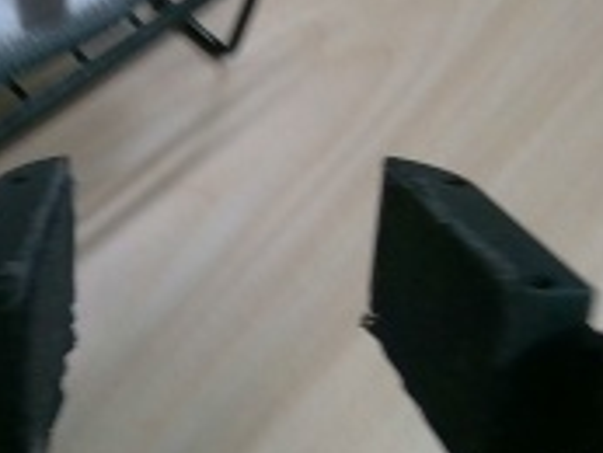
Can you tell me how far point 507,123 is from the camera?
0.243 m

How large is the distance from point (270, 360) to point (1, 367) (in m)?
0.115

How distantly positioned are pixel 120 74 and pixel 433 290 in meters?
0.142

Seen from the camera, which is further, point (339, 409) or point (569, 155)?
point (569, 155)

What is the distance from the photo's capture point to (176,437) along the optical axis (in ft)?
0.546

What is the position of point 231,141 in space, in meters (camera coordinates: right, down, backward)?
(-0.020, -0.024, -0.207)

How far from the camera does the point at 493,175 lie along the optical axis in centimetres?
23.1

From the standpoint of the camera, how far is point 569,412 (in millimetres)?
80

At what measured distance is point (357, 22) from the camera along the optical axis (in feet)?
0.801

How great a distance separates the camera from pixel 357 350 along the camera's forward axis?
191 mm

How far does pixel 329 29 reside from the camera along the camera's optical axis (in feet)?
0.785

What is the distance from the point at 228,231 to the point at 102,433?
2.33 inches

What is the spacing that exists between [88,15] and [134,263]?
6.1 cm

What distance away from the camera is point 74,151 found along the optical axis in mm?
190

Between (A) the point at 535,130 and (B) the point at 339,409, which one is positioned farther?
(A) the point at 535,130

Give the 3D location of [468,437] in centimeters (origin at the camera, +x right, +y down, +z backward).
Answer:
(1.6, 2.1, -8.4)

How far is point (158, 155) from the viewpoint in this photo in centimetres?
19.7

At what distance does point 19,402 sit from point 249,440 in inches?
4.17

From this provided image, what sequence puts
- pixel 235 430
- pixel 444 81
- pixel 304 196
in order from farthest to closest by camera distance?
pixel 444 81
pixel 304 196
pixel 235 430

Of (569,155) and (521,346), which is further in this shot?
(569,155)

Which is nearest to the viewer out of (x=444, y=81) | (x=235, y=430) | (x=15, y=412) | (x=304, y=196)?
(x=15, y=412)

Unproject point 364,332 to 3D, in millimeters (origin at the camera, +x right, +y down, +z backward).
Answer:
(14, 26, -193)

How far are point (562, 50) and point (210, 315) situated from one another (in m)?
0.159
